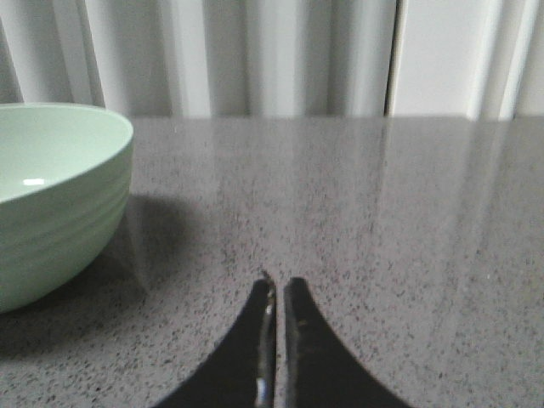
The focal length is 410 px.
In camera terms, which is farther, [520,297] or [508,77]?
[508,77]

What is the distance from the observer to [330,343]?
79mm

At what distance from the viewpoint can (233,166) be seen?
1.533 feet

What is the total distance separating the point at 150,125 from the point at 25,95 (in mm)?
217

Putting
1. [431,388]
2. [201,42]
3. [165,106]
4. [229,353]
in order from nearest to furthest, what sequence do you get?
[229,353] → [431,388] → [201,42] → [165,106]

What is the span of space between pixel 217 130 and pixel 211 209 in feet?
0.783

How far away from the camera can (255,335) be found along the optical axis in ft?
0.275

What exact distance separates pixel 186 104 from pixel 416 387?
558mm

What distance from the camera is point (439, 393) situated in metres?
0.203

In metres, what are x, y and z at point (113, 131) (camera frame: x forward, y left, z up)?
(0.306, 0.118, 0.047)

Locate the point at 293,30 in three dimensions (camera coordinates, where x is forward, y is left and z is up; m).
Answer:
(0.602, -0.026, 0.238)

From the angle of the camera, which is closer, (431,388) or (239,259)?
(431,388)

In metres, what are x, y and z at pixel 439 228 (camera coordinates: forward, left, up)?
(0.342, -0.134, -0.027)

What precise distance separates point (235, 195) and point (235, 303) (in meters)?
0.155

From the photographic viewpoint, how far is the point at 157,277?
28.6 cm

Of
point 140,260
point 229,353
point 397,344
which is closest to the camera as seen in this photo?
point 229,353

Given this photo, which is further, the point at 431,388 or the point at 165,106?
the point at 165,106

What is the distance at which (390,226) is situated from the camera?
34.5cm

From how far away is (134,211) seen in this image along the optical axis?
0.373 meters

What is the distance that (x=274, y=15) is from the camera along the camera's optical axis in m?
0.604

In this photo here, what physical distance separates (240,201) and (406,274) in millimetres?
168

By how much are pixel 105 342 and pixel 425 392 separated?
171 millimetres

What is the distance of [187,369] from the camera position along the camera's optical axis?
0.217 metres
